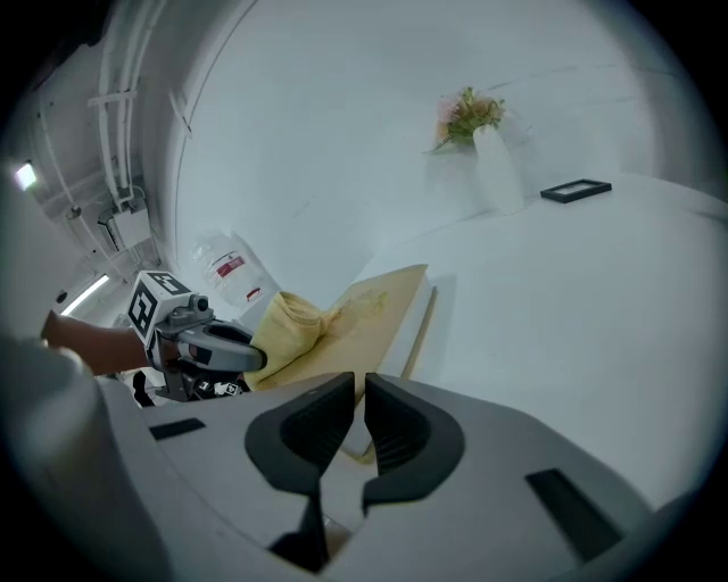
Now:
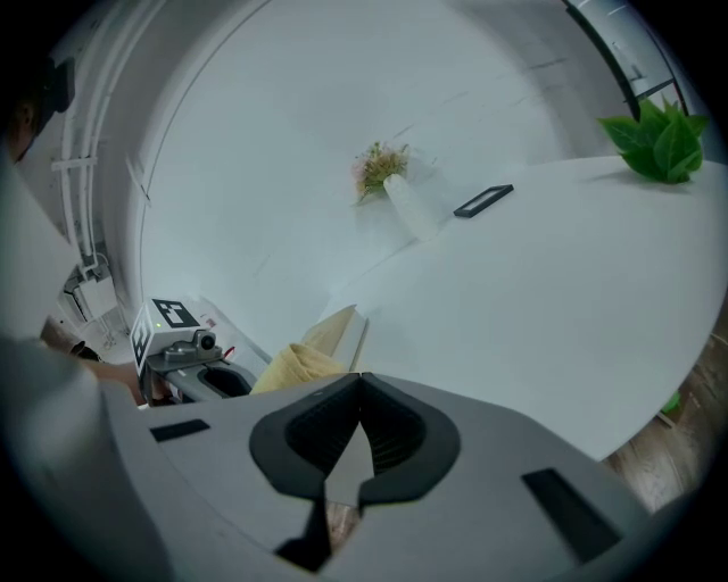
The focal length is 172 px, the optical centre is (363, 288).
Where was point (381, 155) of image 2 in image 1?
[476, 100]
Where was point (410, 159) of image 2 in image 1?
[503, 118]
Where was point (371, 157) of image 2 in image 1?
[464, 99]
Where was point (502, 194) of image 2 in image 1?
[599, 190]
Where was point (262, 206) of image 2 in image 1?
[316, 138]
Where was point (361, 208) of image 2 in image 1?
[435, 158]
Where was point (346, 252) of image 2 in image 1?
[405, 207]
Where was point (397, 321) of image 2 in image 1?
[484, 298]
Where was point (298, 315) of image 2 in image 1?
[333, 267]
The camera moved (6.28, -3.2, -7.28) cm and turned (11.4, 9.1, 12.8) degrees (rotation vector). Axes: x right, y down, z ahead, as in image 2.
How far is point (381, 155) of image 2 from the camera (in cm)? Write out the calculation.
Same point in image 1: (476, 100)
Lens distortion: too large to triangulate
Depth ≈ 38.8 cm
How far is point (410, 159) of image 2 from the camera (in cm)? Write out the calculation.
Same point in image 1: (503, 118)
Lens distortion: too large to triangulate
Depth ≈ 46.5 cm
